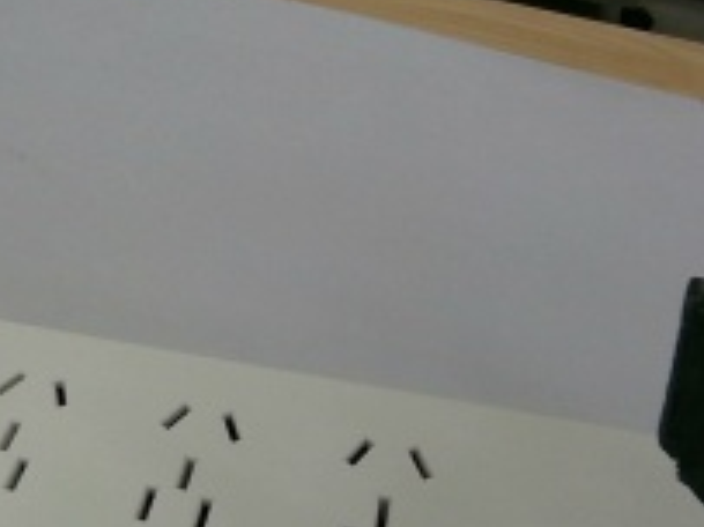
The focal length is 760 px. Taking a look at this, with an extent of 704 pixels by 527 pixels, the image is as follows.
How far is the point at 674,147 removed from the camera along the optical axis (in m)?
0.312

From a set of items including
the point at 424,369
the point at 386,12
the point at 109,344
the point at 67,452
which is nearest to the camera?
the point at 67,452

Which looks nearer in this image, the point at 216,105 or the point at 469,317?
the point at 469,317

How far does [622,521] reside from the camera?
0.549ft

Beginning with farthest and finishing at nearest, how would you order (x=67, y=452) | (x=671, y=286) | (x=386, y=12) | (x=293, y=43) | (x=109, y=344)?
(x=386, y=12), (x=293, y=43), (x=671, y=286), (x=109, y=344), (x=67, y=452)

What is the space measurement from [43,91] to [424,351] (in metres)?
0.210

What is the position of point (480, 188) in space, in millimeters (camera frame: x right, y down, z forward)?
(46, -28, 286)

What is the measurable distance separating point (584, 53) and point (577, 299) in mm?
199

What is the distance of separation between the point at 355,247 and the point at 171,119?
106 millimetres

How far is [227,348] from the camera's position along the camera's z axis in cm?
22.2

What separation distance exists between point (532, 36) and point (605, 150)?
0.131 meters

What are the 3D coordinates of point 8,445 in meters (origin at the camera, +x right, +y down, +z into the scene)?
(-0.080, 0.042, 0.166)

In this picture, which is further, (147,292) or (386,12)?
(386,12)

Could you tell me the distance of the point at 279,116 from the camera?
0.314m

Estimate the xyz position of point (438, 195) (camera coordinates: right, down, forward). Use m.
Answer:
(0.030, -0.025, 0.281)

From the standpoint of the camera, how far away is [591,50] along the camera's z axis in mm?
405

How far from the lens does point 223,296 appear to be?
0.780 ft

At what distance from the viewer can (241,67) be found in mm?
343

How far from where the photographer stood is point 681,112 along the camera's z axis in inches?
13.05

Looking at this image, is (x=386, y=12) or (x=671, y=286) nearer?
(x=671, y=286)

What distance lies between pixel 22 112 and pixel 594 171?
23.4 cm

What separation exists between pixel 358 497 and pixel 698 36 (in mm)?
1718

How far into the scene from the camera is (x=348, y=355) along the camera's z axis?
0.224m
